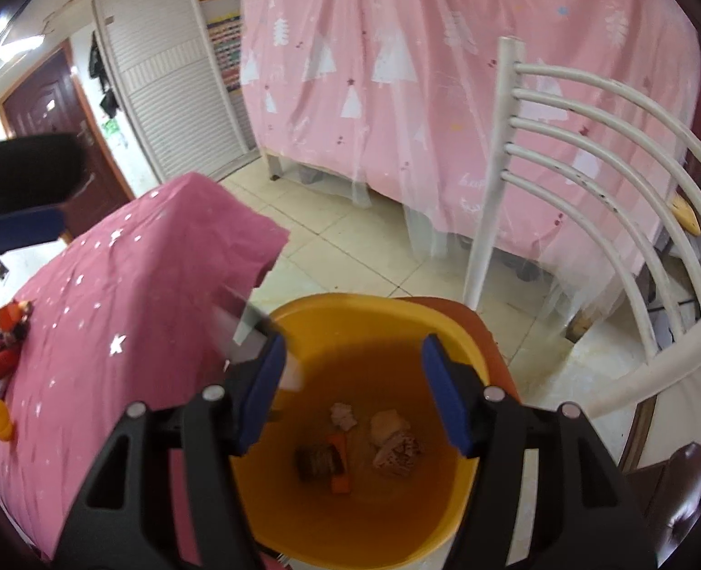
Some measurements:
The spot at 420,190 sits 88.1 centimeters from the camera.
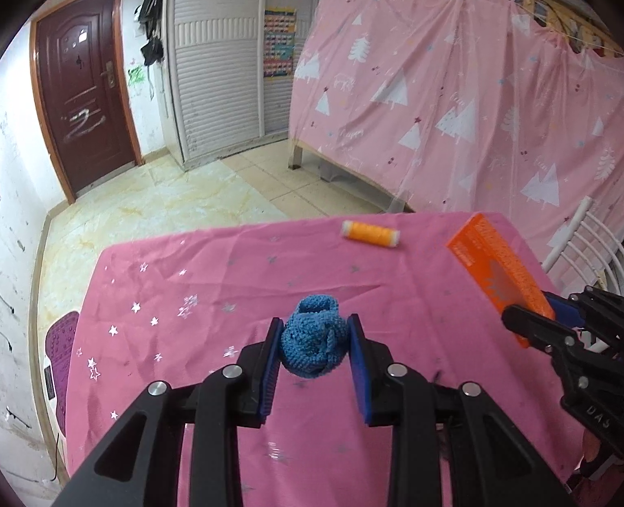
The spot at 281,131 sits 219.1 centimeters from the camera.
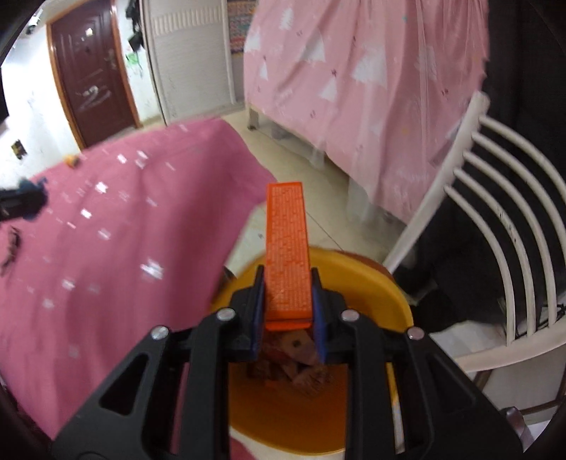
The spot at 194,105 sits 180.8 centimeters from the camera.
